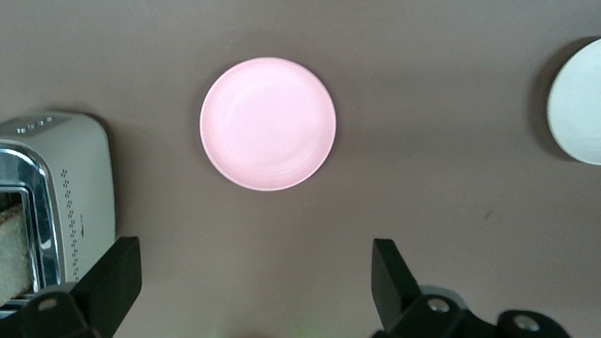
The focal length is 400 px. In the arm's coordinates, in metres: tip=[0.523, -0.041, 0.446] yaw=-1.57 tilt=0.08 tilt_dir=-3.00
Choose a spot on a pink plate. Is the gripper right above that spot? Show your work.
Pink plate: pixel (267, 117)
Where the gripper would land: (271, 104)
Error right in the picture ≈ -0.006 m
Error up in the picture ≈ -0.019 m
Picture right, in the arm's axes = (cos(yaw), sin(yaw)) = (cos(-1.57), sin(-1.57)) = (0.001, -1.000)
Picture up, in the arm's axes = (-sin(yaw), cos(yaw)) = (1.000, 0.001)
Move = error right × picture right + error up × picture up = -0.006 × (0.001, -1.000) + (-0.019) × (1.000, 0.001) = (-0.019, 0.006) m
New position = tip + move = (0.523, -0.041) + (-0.019, 0.006) = (0.504, -0.035) m
Distance to move = √((-0.019)² + 0.006²) = 0.01992 m
Lined up (within 0.02 m)? 0.01992 < 0.02, so yes
